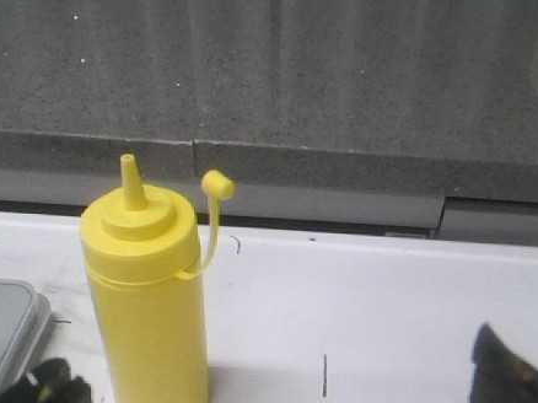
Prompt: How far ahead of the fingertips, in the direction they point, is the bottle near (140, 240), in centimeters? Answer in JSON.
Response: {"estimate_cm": 18}

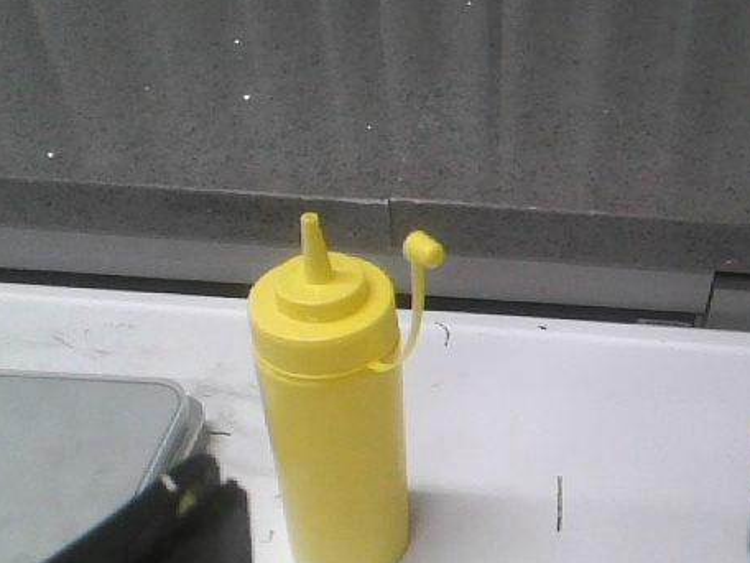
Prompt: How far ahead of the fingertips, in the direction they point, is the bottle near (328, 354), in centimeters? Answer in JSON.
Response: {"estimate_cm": 19}

